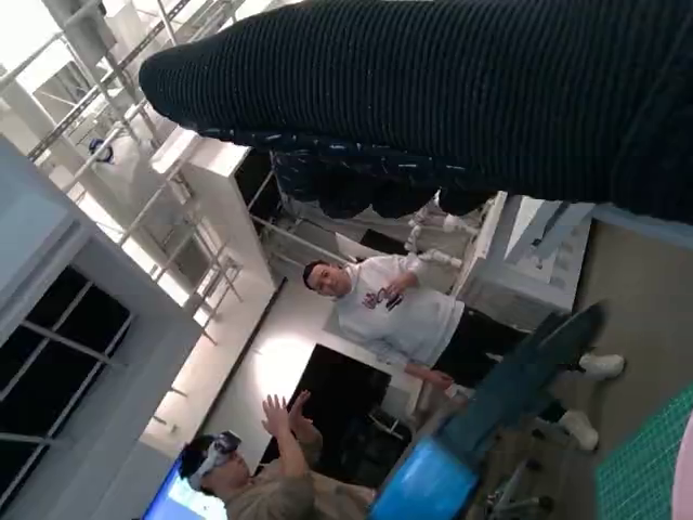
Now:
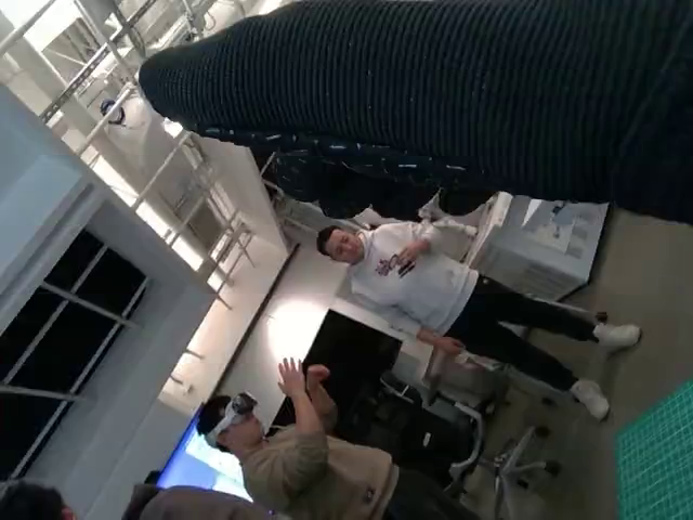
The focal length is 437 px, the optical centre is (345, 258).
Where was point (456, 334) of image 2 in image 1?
[443, 366]
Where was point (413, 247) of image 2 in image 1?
[399, 280]
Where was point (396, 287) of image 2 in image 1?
[384, 320]
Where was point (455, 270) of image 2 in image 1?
[441, 302]
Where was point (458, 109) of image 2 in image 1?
on the gripper
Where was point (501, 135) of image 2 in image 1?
on the gripper
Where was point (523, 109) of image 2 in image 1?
on the gripper
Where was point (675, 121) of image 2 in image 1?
on the gripper
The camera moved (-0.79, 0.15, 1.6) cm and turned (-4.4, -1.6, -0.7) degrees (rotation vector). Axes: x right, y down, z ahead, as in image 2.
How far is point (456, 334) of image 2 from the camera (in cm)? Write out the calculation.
Match in image 1: (443, 366)
Lens distortion: small
Corrected for the turn = (443, 366) rotated by (4.4, 1.6, 0.7) degrees = (453, 333)
Shift in x = 453 - 456 = -3 px, too small to triangulate
Depth by eye ≈ 175.0 cm
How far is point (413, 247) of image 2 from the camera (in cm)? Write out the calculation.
Match in image 1: (399, 280)
Lens distortion: small
Corrected for the turn = (399, 280) rotated by (4.4, 1.6, 0.7) degrees = (411, 247)
Shift in x = 411 - 413 = -2 px, too small to triangulate
Depth by eye ≈ 162.8 cm
